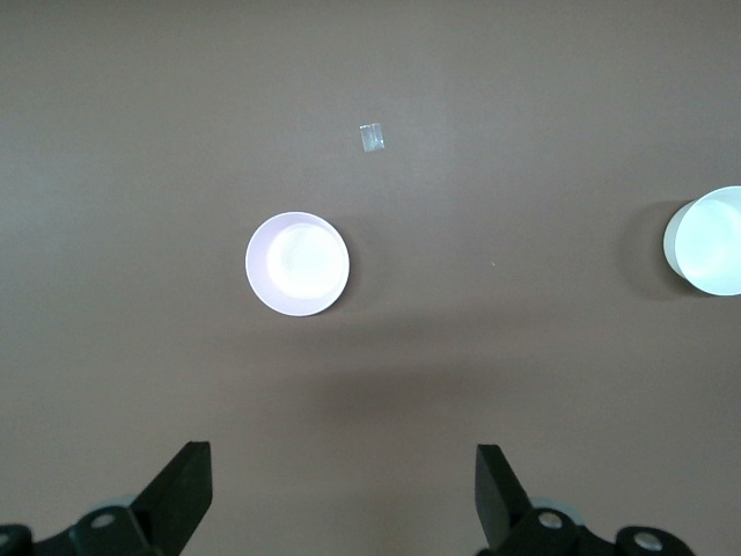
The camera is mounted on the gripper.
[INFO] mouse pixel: Mouse not visible
[INFO] measured fingertip distance to the pink bowl (mm): 410
